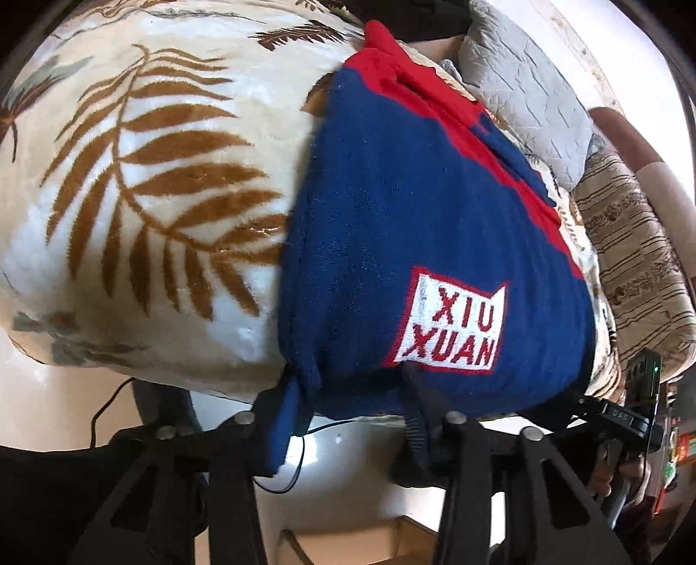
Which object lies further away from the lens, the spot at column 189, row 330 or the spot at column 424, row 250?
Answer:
The spot at column 424, row 250 is the more distant one.
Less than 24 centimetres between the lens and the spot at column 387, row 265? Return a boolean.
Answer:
True
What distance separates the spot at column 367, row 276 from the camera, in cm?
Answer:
Maybe 9.8 centimetres.
